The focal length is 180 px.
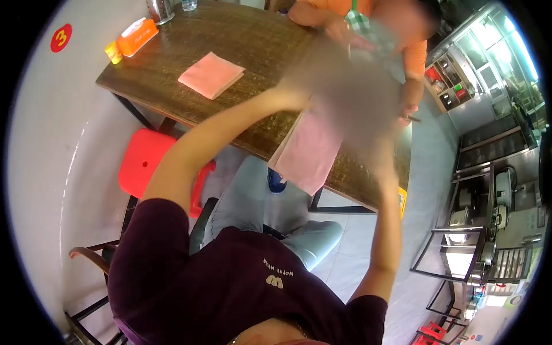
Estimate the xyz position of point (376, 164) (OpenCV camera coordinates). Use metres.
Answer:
(0.184, -0.014, 0.288)

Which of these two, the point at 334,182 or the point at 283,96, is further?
the point at 334,182

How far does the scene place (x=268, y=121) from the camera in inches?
16.24

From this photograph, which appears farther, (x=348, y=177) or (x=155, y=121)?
(x=155, y=121)

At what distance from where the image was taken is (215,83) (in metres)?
0.384

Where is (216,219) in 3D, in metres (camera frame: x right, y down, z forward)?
(-0.200, 0.158, 0.558)

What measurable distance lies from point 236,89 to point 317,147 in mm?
257

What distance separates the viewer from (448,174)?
1.826 meters

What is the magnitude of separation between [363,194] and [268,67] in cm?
43.7

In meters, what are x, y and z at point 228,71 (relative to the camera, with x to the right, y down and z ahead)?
(-0.123, -0.258, 0.394)

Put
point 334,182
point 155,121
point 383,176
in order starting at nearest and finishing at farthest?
1. point 383,176
2. point 334,182
3. point 155,121

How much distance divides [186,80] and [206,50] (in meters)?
0.141

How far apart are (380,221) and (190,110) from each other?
19.28 inches

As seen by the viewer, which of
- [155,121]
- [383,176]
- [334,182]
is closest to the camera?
[383,176]

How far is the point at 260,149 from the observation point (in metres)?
0.396

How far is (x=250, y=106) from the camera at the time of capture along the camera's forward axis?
0.289m

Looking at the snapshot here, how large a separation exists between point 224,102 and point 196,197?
30.96 inches

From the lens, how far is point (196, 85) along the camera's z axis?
0.381 metres

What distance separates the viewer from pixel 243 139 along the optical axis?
39.5cm

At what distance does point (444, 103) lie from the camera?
5.738 ft

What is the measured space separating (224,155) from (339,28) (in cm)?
97.4

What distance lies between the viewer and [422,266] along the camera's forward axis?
112.5 centimetres
